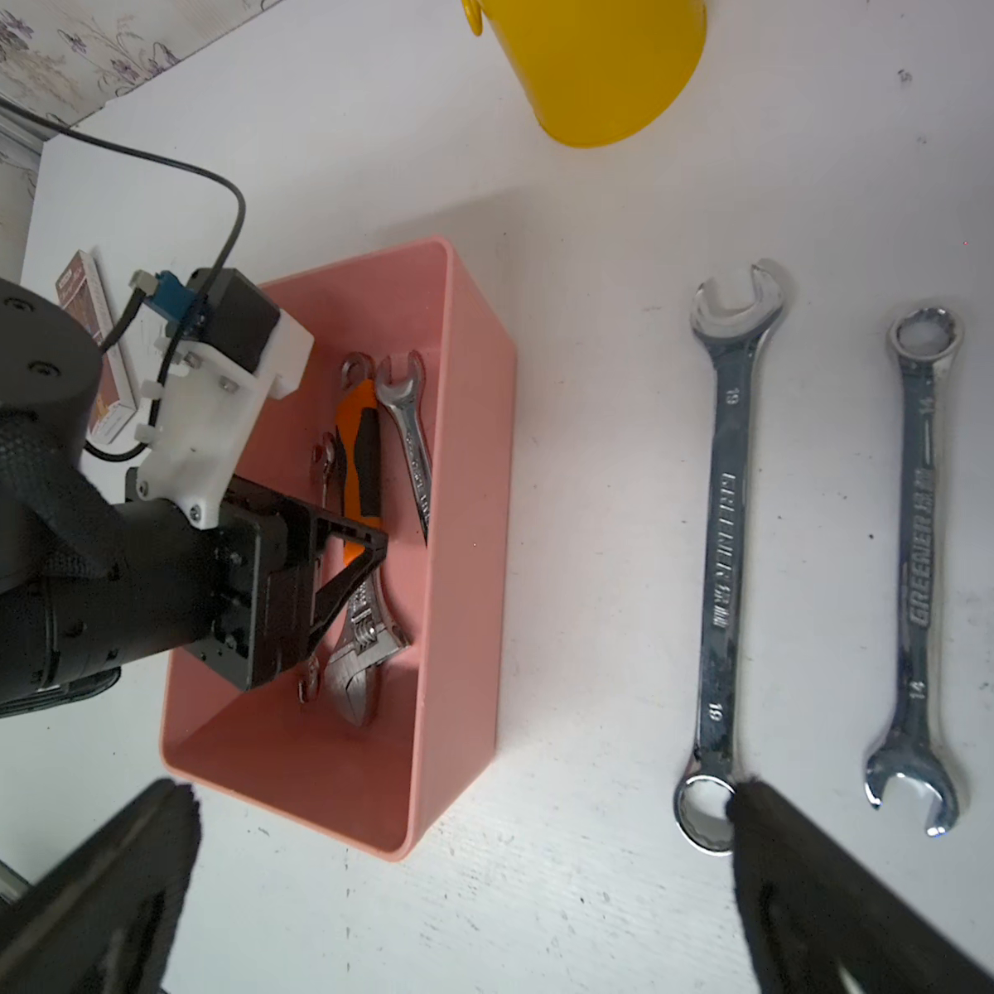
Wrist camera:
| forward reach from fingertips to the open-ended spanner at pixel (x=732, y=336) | 7 inches |
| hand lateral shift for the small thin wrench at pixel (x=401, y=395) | Left 1 inch |
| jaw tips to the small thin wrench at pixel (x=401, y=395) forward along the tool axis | 10 inches |
